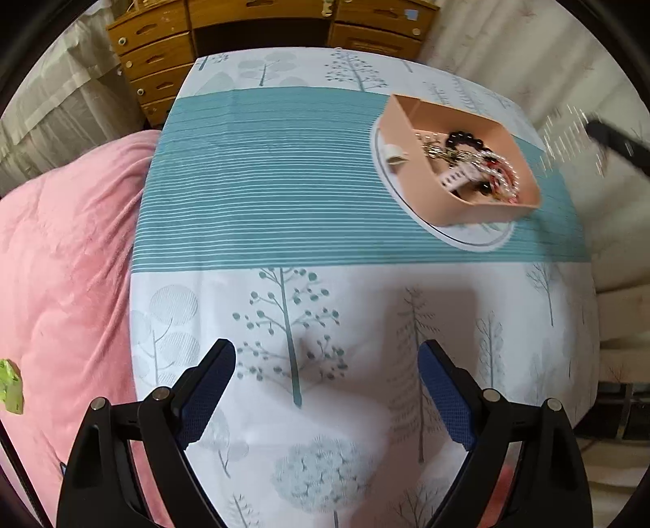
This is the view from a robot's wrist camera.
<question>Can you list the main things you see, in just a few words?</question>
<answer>Bin of jewellery, tree-print cloth, pink bedding, wooden drawers, curtain</answer>
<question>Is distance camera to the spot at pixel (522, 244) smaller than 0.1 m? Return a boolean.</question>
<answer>false</answer>
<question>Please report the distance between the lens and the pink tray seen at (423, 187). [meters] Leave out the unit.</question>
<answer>0.189</answer>
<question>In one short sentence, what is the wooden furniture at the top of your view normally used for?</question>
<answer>Its drawers are normally used for storing things.</answer>
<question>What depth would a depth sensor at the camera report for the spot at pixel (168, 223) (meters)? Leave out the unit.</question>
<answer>0.187</answer>
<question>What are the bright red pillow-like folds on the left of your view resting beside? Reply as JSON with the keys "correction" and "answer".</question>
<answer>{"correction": "the folds on the left are pink, not bright red", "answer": "the surface covered with a tree-patterned cloth"}</answer>
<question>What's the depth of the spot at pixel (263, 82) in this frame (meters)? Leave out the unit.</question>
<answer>0.239</answer>
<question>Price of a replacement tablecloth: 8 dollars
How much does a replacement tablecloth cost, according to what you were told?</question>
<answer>8 dollars</answer>
